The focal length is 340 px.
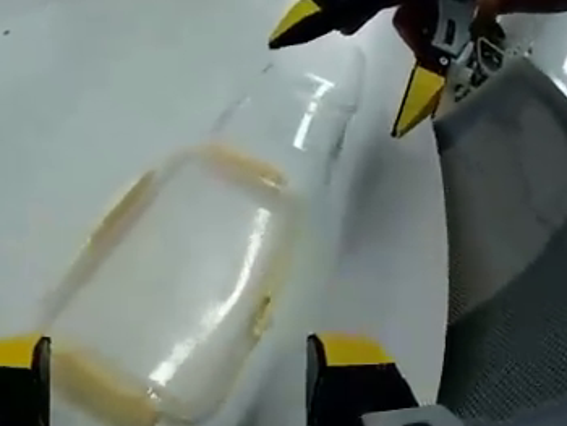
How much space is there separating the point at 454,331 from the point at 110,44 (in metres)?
0.485

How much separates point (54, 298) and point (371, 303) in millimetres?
205

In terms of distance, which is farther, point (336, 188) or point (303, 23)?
point (336, 188)

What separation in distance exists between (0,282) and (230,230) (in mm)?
155

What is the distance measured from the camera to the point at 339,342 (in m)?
0.107

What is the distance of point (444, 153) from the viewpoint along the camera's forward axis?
0.451 meters

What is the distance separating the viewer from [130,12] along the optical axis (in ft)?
1.415

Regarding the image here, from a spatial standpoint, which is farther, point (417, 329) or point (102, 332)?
point (417, 329)

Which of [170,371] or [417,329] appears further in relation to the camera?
[417,329]

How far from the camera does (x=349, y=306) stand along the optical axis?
0.740ft

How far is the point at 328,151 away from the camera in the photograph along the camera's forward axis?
0.326 meters

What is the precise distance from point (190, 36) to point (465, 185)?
16.25 inches

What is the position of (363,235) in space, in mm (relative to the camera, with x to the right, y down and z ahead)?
(65, 19, 270)

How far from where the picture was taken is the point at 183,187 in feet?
0.799

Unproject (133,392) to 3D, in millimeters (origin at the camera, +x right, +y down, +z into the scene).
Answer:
(-70, 95, 148)

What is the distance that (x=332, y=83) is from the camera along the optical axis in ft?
1.404

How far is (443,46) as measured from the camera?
19.6 centimetres

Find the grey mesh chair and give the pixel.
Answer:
[528, 256]
